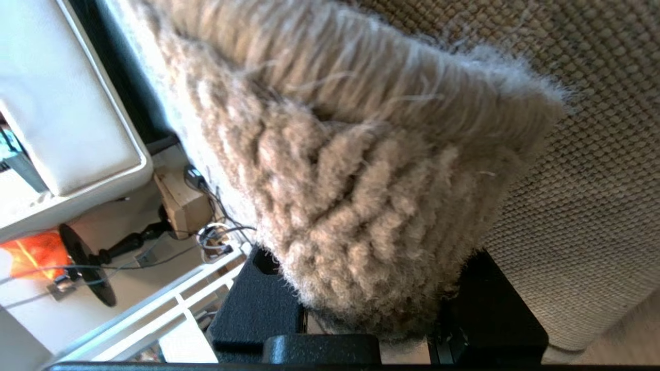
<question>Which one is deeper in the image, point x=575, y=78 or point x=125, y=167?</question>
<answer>Point x=125, y=167.</answer>
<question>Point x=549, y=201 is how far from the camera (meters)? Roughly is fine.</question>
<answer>0.13 m.</answer>
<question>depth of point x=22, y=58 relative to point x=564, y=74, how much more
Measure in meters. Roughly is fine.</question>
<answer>0.60 m.</answer>
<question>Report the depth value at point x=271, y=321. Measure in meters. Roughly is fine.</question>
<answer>0.08 m.</answer>
